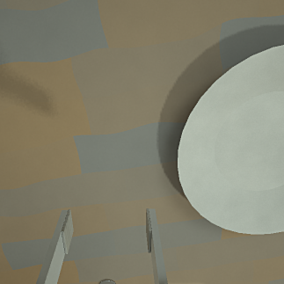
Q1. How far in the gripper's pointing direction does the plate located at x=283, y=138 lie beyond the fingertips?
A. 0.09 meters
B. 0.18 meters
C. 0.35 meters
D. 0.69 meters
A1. A

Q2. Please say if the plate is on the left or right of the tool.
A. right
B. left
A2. A

